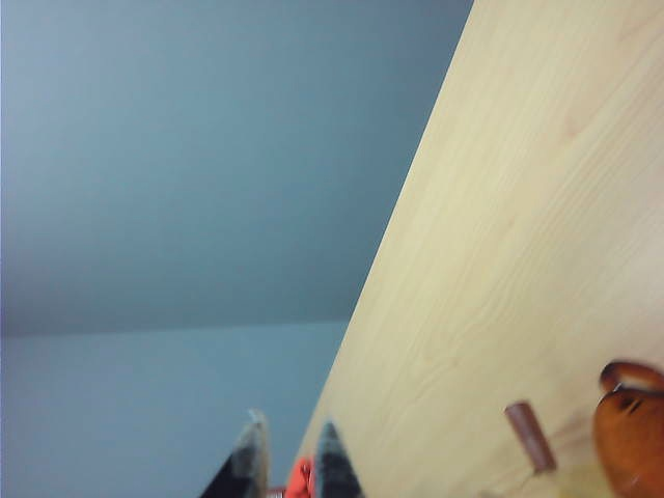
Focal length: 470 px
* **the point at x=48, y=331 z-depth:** 2.17 metres
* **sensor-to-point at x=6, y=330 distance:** 2.11 metres
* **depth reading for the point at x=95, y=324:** 2.20 metres
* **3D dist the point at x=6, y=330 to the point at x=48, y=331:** 0.16 metres
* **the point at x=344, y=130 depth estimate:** 1.73 metres
